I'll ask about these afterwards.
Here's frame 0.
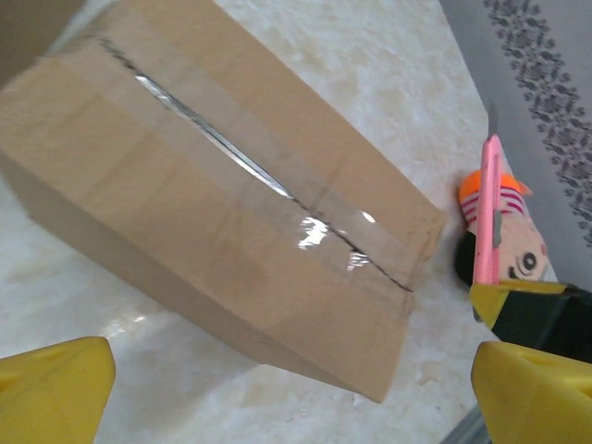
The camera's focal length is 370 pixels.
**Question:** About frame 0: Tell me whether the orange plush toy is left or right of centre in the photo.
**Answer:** right

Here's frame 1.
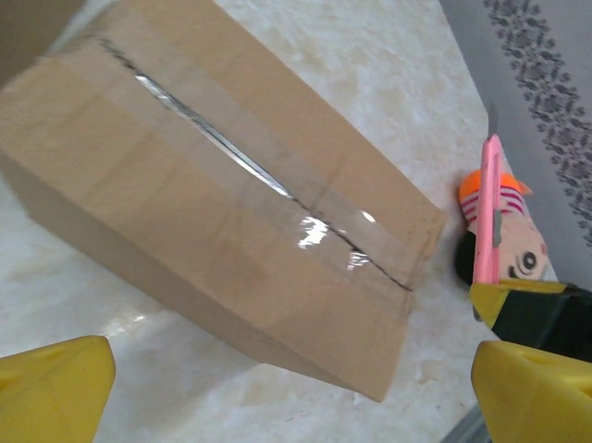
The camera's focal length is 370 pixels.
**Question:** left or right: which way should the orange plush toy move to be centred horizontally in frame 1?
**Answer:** left

